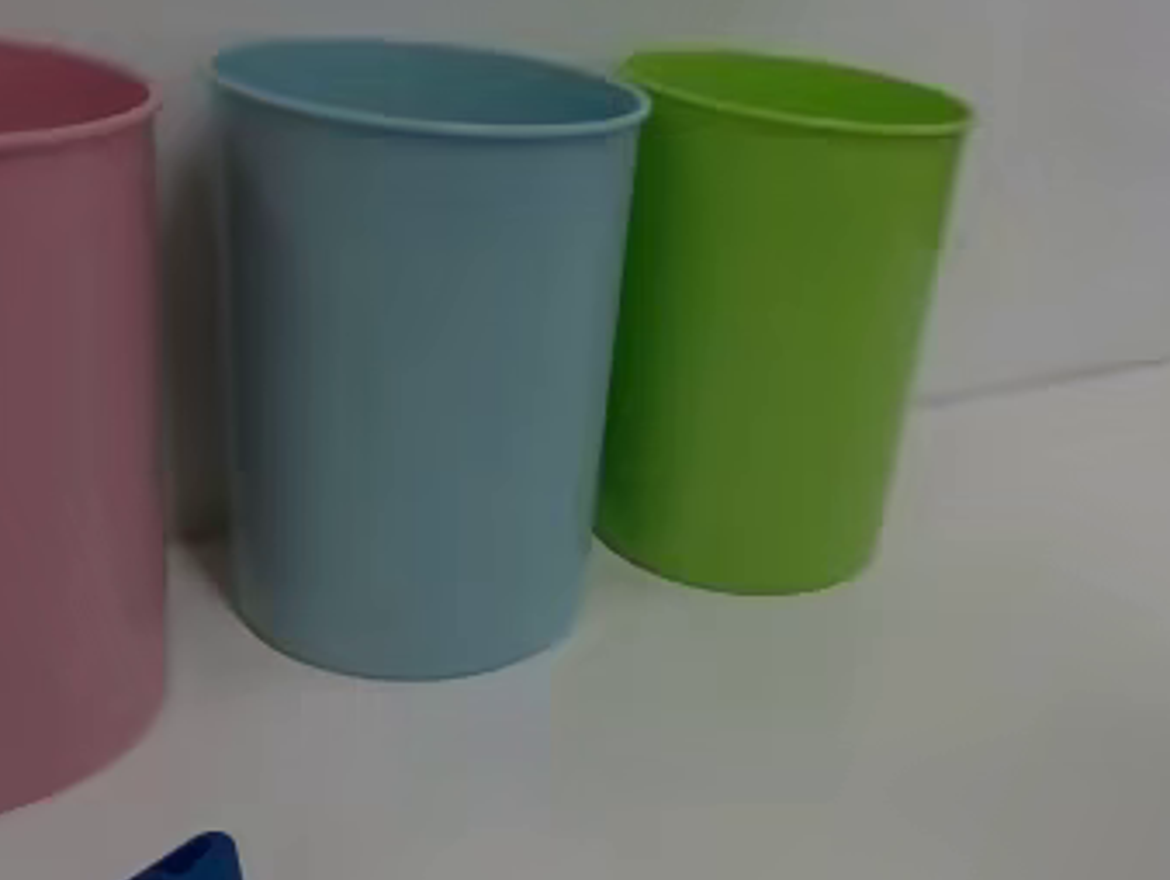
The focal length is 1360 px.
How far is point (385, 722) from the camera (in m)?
0.52
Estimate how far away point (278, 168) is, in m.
0.46
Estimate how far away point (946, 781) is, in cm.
53.0
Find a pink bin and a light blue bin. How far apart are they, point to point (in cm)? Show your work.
Pink bin: at (29, 400), depth: about 39.8 cm
Light blue bin: at (420, 351), depth: about 48.2 cm
Gap in the image plane: about 9.7 cm
Depth gap = 48.2 - 39.8 = 8.4 cm
Distance = sqrt(gap in the image plane^2 + depth gap^2) = sqrt(9.7^2 + 8.4^2) = 12.8 cm
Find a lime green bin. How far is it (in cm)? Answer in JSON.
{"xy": [784, 317], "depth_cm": 58.0}
